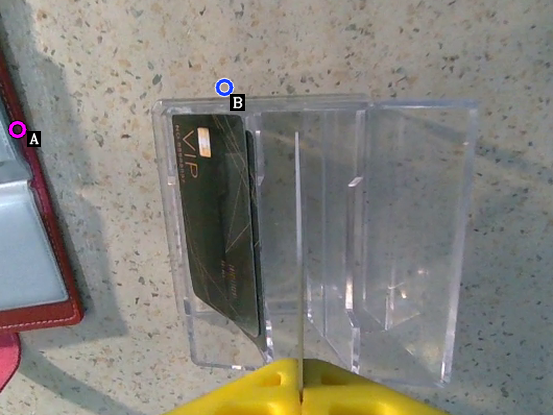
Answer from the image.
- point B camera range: 0.182 meters
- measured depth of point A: 0.188 meters
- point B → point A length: 0.095 meters
